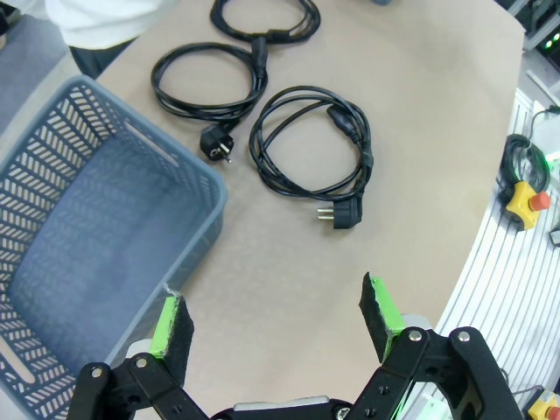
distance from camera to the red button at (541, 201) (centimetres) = 49
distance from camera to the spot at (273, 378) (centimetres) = 34
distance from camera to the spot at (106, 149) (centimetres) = 37
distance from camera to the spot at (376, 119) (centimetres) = 42
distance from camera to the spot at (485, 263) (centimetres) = 55
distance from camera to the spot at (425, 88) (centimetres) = 45
